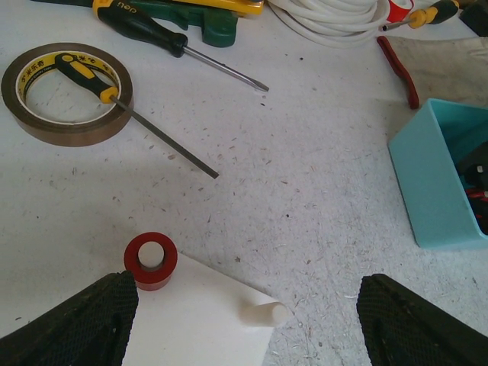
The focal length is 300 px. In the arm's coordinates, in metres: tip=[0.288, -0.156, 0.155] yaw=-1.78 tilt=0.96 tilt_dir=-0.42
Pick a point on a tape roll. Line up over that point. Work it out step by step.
Tape roll: at (33, 64)
Where the gripper would land: (198, 318)
Offset right in the image: about -0.159 m
Offset up in the image: about 0.196 m
Image right, in the arm's axes = (cos(yaw), sin(yaw)) = (cos(-1.78), sin(-1.78)) = (-0.208, -0.978)
Image up, in the arm's axes = (-sin(yaw), cos(yaw)) = (0.978, -0.208)
Move = offset right * image right + offset up * image up = -0.159 * (-0.208, -0.978) + 0.196 * (0.978, -0.208) = (0.225, 0.115) m
New position = tip + move = (0.288, -0.156) + (0.225, 0.115) = (0.513, -0.041) m
Distance to move = sqrt(0.225^2 + 0.115^2) = 0.253 m
Lined up before the move (within 0.02 m)? 0.253 >= 0.02, so no
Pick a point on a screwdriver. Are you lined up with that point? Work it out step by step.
Screwdriver: at (66, 62)
Where the gripper would land: (198, 318)
Offset right in the image: about -0.132 m
Offset up in the image: about 0.199 m
Image right, in the arm's axes = (cos(yaw), sin(yaw)) = (cos(-1.78), sin(-1.78)) = (-0.208, -0.978)
Image up, in the arm's axes = (-sin(yaw), cos(yaw)) = (0.978, -0.208)
Move = offset right * image right + offset up * image up = -0.132 * (-0.208, -0.978) + 0.199 * (0.978, -0.208) = (0.222, 0.088) m
New position = tip + move = (0.288, -0.156) + (0.222, 0.088) = (0.510, -0.068) m
Distance to move = sqrt(0.222^2 + 0.088^2) = 0.239 m
Lined up (within 0.02 m)? 0.239 >= 0.02, so no
